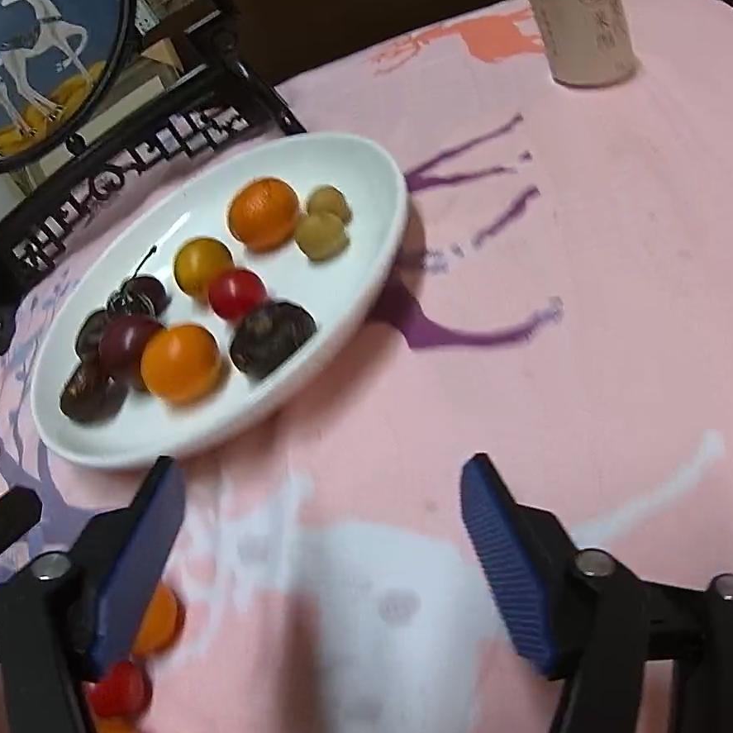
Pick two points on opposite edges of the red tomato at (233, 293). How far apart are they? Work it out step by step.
Physical size ≈ 2.9 cm
Edges: (212, 309), (257, 276)
Size in the image = √((257 − 212)² + (309 − 276)²) = 56 px
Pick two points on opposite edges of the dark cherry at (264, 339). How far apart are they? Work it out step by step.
Physical size ≈ 3.8 cm
Edges: (237, 367), (299, 305)
Size in the image = √((299 − 237)² + (367 − 305)²) = 88 px
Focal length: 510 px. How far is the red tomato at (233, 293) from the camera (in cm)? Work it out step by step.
Distance = focal length × physical size ÷ size in the image = 510 × 2.9 ÷ 56 = 26.4 cm
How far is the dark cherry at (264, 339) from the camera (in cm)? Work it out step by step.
Distance = focal length × physical size ÷ size in the image = 510 × 3.8 ÷ 88 = 22.0 cm
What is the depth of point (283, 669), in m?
0.146
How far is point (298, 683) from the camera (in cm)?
14.1
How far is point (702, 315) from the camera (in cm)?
15.4
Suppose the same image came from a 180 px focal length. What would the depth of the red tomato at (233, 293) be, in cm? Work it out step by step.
Distance = focal length × physical size ÷ size in the image = 180 × 2.9 ÷ 56 = 9.3 cm
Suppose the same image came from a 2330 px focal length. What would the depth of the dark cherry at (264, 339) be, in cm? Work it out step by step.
Distance = focal length × physical size ÷ size in the image = 2330 × 3.8 ÷ 88 = 100.6 cm
